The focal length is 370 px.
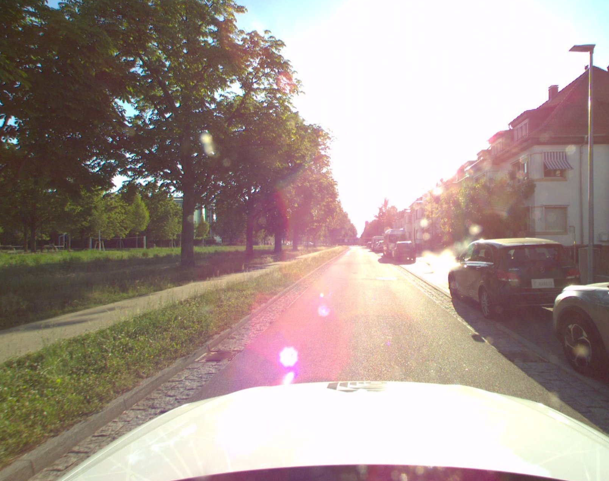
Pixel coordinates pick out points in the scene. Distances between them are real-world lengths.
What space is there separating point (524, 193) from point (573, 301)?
19.3 m

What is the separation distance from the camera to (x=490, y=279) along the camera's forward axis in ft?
21.7

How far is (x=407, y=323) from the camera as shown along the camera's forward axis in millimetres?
6706

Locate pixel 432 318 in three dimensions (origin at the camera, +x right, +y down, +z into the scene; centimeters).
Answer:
(254, 152, 695)

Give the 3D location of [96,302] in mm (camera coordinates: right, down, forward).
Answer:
(-4635, 1399, 9067)

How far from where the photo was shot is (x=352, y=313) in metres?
7.56

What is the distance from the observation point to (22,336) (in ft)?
19.5

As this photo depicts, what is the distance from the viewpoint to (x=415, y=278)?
15.3 m

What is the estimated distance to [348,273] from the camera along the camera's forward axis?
57.3 ft

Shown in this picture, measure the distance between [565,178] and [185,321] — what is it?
21501mm

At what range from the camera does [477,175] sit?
27.3 m

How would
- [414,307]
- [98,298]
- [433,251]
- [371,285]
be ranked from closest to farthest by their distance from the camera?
[414,307] → [98,298] → [371,285] → [433,251]

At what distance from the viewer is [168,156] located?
15.8 meters

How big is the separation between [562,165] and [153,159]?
2028cm

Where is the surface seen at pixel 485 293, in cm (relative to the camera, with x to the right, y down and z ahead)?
(368, 106, 698)

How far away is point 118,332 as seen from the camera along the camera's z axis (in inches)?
234

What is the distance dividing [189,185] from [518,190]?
59.9 ft

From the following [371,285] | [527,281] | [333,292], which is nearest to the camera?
[527,281]

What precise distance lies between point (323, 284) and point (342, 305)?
4.81 metres

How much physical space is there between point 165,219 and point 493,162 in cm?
5319

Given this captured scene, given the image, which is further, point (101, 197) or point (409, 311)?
point (101, 197)

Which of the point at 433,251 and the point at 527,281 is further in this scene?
the point at 433,251

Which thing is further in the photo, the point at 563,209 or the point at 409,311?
the point at 563,209
